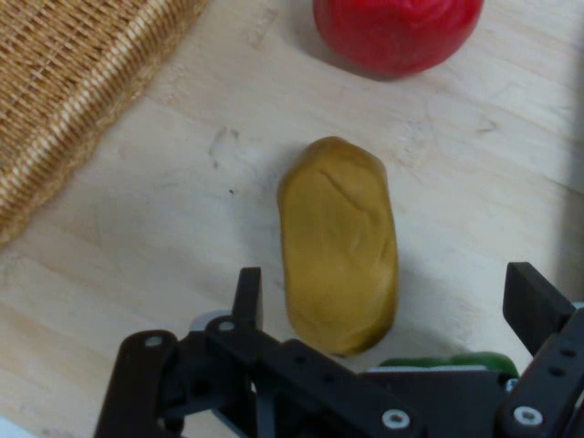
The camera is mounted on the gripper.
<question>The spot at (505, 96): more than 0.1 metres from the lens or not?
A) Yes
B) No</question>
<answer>A</answer>
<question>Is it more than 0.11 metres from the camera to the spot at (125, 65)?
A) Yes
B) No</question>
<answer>A</answer>
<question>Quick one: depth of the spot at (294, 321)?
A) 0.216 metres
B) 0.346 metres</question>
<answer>A</answer>
